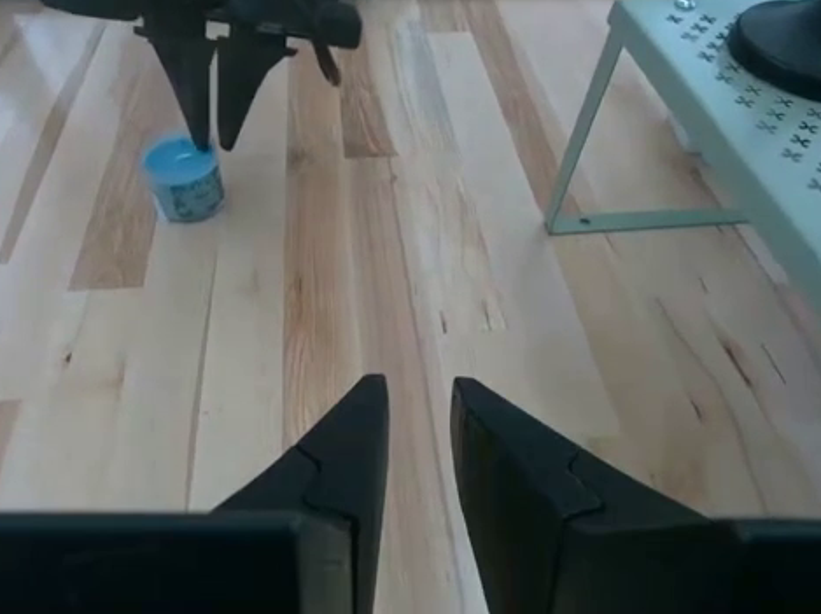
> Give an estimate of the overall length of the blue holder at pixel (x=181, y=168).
6.0 cm
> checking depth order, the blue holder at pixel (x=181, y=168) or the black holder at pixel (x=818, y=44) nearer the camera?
the black holder
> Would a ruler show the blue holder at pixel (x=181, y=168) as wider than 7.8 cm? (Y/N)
N
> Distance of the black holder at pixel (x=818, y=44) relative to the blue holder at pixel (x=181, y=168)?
32.4 cm
